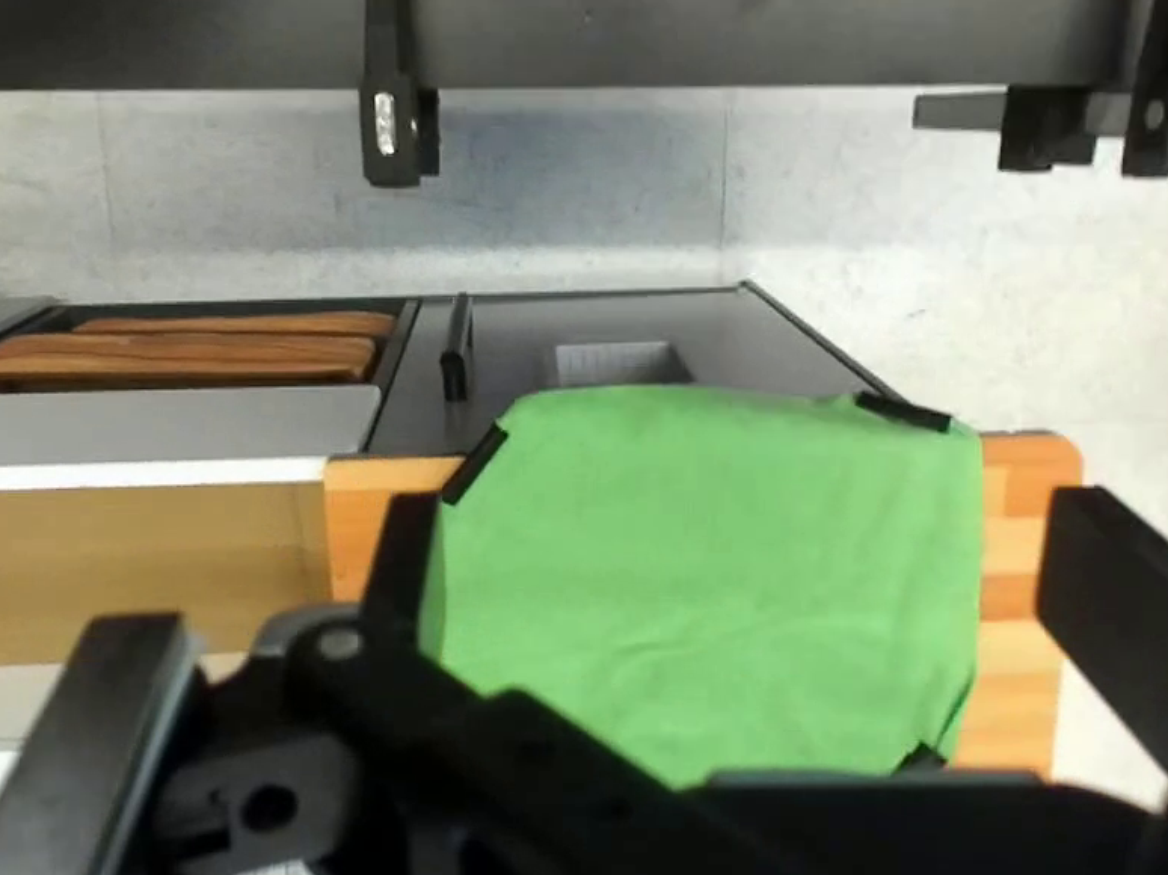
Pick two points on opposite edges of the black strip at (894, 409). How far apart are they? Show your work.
Real span ≈ 5.0 cm
Endpoints: (854, 398), (950, 425)
Span in the image = √((950 - 854)² + (425 - 398)²) = 100 px
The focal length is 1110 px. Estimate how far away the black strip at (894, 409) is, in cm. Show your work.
Distance = focal length · real span / span in the image = 1110 · 5.0 / 100 = 55.5 cm
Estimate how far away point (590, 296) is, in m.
1.067
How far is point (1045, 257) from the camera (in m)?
1.103
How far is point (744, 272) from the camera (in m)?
1.111
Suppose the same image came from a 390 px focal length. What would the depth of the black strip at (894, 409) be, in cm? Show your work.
Distance = focal length · real span / span in the image = 390 · 5.0 / 100 = 19.5 cm
